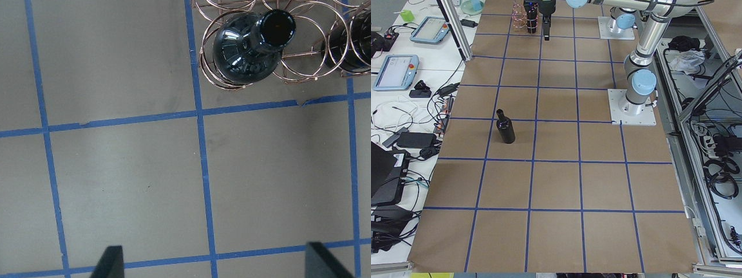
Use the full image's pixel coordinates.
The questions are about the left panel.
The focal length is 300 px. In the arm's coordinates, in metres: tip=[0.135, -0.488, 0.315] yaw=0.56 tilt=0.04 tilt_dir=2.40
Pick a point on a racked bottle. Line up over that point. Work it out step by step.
Racked bottle: at (247, 46)
Where the gripper would land: (201, 166)
Gap right in the picture ≈ 0.041 m
Gap up in the picture ≈ 0.138 m
Picture right, in the arm's axes = (cos(yaw), sin(yaw)) = (cos(0.56), sin(0.56)) = (0.847, 0.531)
Picture up, in the arm's axes = (-sin(yaw), cos(yaw)) = (-0.531, 0.847)
Move = gap right × picture right + gap up × picture up = 0.041 × (0.847, 0.531) + 0.138 × (-0.531, 0.847) = (-0.039, 0.139) m
Goal = tip + move = (0.135, -0.488) + (-0.039, 0.139) = (0.096, -0.349) m
Length of the move = √((-0.039)² + 0.139²) = 0.144 m
Lined up before moving (within 0.02 m)? 0.144 ≥ 0.02, so no
